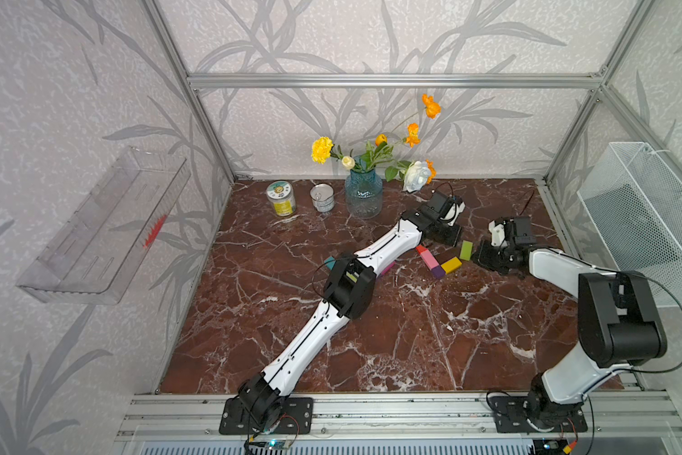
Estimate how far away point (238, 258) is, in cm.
102.1
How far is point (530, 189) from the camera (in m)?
1.21
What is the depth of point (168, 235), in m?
0.92
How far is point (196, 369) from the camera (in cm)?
81.7
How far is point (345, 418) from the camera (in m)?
0.76
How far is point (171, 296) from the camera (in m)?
0.93
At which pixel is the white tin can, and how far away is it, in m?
(323, 195), 1.105 m
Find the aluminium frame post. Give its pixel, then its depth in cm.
(209, 128), 106.8 cm
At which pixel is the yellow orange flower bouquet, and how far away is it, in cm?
(415, 176), 85.3 cm
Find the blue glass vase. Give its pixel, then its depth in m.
(364, 190), 1.049 m
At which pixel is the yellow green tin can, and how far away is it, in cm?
(281, 194), 107.0 cm
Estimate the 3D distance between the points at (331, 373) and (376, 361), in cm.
11.3
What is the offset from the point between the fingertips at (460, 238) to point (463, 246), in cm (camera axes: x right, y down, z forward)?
0.7, 2.5, -0.4
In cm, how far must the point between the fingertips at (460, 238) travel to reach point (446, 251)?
6.0
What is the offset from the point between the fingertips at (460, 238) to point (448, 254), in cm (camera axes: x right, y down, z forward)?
-3.8, 5.0, -0.7
